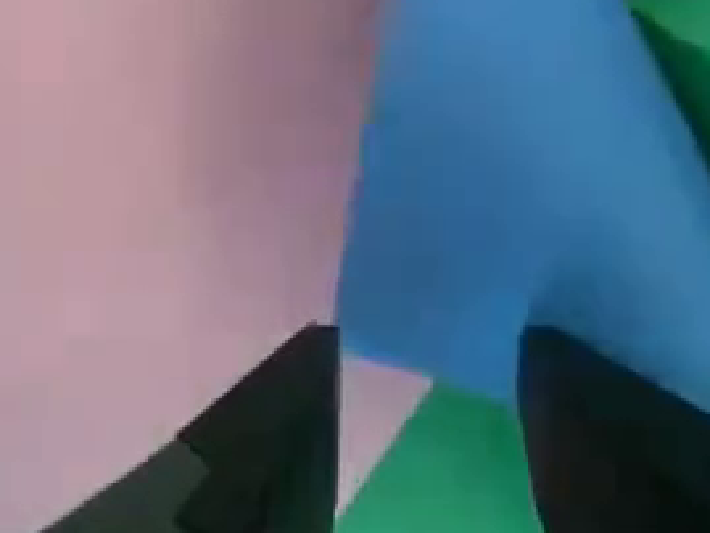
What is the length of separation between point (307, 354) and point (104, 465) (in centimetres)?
5.2

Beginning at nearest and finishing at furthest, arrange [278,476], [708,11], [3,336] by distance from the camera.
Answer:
[278,476] < [3,336] < [708,11]

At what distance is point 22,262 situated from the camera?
4.63 inches

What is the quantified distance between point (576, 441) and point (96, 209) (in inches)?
2.96

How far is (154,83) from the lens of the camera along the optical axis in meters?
0.127

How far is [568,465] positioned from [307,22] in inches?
3.46

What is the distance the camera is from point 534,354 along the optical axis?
0.315ft

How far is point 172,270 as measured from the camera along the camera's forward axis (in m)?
0.131

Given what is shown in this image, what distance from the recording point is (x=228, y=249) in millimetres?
137

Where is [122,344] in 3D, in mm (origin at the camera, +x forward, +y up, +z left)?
(127, -11, 34)

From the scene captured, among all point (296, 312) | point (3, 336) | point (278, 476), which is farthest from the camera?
point (296, 312)

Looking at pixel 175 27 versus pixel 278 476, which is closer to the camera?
pixel 278 476

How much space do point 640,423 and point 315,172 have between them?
82 millimetres

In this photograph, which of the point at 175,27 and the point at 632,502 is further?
the point at 175,27

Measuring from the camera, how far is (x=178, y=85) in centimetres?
12.9

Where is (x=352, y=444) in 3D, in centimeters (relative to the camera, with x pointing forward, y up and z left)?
(15.5, -3.2, 0.0)

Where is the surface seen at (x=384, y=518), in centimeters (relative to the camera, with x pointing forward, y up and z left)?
(16.1, -4.6, -0.5)

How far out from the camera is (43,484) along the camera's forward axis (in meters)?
0.122

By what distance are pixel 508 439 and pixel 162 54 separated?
105mm

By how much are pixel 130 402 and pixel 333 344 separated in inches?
1.90

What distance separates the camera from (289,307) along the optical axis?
0.475 feet

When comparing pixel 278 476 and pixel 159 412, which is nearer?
pixel 278 476

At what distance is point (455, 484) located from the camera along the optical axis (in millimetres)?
172
